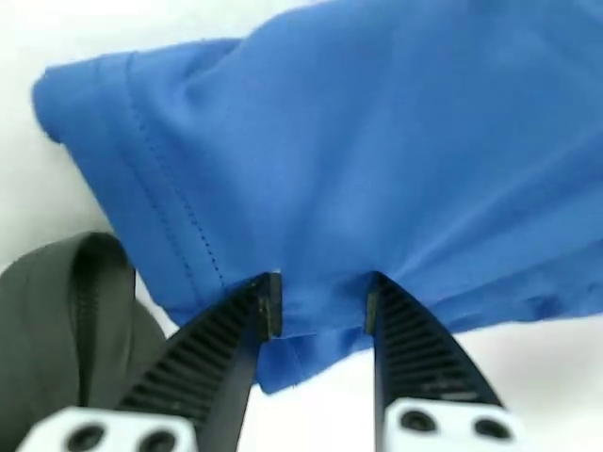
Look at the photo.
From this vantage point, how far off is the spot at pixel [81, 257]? Approximately 138 mm
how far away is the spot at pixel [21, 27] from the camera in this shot Approximately 113 mm
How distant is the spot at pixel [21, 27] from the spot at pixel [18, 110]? Approximately 23 mm
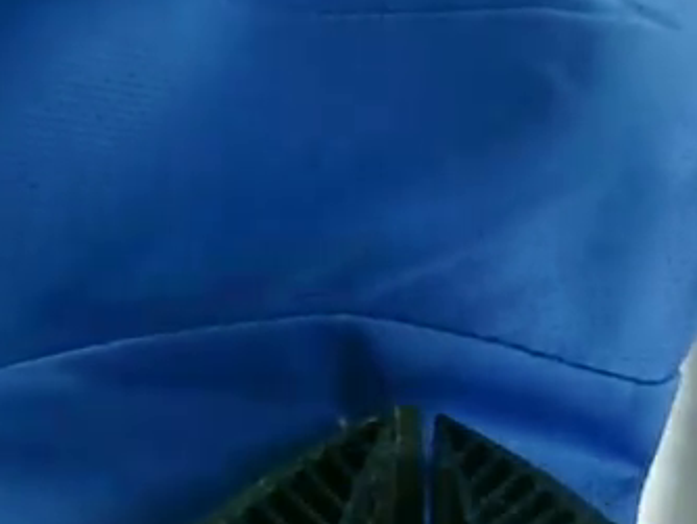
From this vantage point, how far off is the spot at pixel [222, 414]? Approximately 139 mm
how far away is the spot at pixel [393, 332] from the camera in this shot Approximately 136 mm
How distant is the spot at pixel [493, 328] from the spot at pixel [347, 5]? Approximately 53 mm
